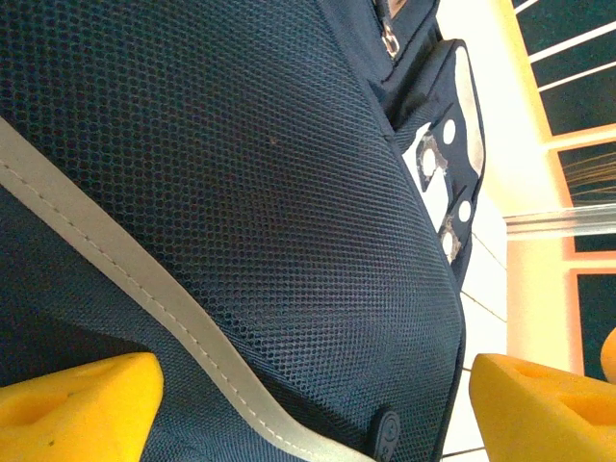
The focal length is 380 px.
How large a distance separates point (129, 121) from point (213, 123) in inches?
0.88

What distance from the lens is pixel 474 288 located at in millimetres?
564

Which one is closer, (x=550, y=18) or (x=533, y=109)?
(x=550, y=18)

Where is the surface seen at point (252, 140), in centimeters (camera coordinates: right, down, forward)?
(-1.6, -2.7, 11.1)

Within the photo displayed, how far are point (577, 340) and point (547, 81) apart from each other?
1.569 feet

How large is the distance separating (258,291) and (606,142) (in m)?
0.632

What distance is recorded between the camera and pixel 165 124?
0.303 feet

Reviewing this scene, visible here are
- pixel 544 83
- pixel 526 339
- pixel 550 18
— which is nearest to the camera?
pixel 550 18

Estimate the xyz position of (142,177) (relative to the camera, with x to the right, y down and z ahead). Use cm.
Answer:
(-3.7, -1.3, 8.7)

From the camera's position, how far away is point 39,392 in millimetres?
71

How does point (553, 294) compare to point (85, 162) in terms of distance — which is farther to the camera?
point (553, 294)

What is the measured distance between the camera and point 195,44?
0.099 m

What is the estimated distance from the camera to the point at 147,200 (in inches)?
3.45

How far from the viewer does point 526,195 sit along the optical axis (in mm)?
687

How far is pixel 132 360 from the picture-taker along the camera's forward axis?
0.084 meters

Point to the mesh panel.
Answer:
(269,192)

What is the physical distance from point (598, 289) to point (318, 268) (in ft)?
2.539

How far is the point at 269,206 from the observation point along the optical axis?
4.45 inches
